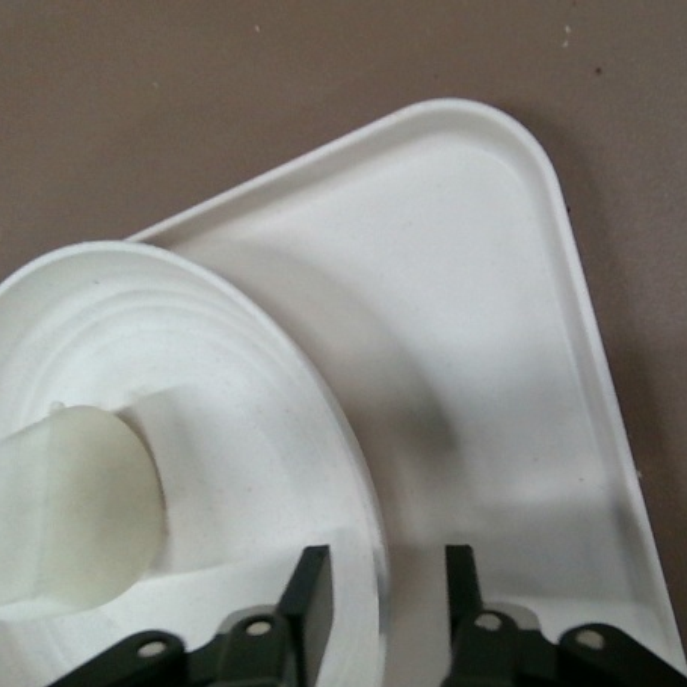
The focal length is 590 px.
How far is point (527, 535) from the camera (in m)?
0.162
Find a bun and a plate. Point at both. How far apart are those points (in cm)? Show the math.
Bun: pixel (68, 515), depth ~ 17.0 cm
Plate: pixel (225, 452), depth ~ 19.5 cm
Difference in the image plane ~ 4.1 cm
Depth difference = 19.5 - 17.0 = 2.5 cm
Total distance = sqrt(difference in the image plane**2 + depth difference**2) = sqrt(4.1**2 + 2.5**2) = 4.8 cm
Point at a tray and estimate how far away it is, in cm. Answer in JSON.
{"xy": [544, 440], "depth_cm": 15.8}
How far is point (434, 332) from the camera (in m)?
0.169
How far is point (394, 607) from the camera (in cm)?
17.9
